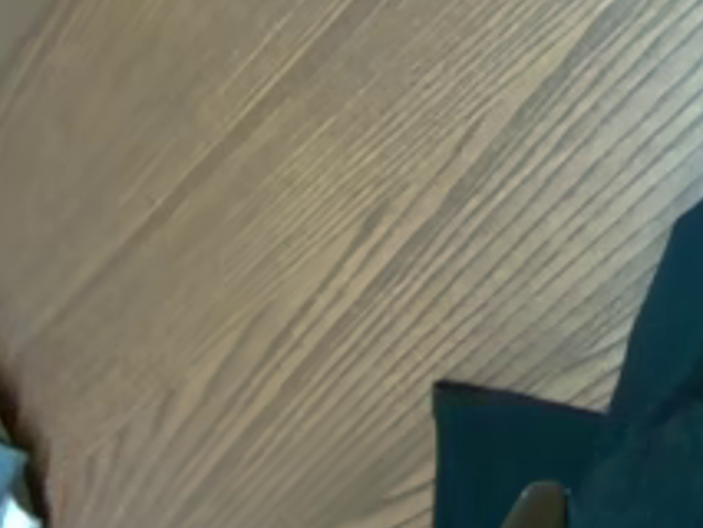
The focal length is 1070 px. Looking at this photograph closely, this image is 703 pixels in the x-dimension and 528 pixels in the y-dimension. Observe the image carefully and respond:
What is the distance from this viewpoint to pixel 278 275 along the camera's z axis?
0.593 m

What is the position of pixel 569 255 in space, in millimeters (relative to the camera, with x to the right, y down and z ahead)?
(97, -3, 472)

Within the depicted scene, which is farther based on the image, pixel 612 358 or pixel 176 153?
pixel 176 153

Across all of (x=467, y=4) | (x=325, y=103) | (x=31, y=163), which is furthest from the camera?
(x=31, y=163)

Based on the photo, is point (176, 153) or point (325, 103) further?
point (176, 153)

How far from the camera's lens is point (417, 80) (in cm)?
52.4

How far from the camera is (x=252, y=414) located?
61.1cm

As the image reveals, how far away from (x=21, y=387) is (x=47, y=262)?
0.277 feet

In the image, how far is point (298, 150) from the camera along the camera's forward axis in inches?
22.80

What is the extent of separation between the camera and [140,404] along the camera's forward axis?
0.673m

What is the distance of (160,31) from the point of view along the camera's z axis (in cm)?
64.8

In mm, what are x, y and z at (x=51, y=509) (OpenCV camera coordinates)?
(-178, 149, 734)

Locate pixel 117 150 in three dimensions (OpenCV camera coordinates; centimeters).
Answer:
(-13.5, -7.0, 67.7)

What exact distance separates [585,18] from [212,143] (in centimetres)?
24.5

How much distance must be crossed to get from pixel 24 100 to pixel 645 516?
70.2 cm

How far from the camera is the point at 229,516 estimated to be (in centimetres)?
62.8

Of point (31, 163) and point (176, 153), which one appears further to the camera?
point (31, 163)

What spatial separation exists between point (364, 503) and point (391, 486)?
0.066 feet

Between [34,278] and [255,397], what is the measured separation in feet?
0.667

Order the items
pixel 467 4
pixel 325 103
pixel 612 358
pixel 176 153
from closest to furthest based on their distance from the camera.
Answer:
1. pixel 612 358
2. pixel 467 4
3. pixel 325 103
4. pixel 176 153

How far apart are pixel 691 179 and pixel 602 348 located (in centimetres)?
8.5

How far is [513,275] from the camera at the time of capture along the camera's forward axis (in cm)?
49.3

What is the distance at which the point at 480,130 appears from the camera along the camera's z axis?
0.501 metres
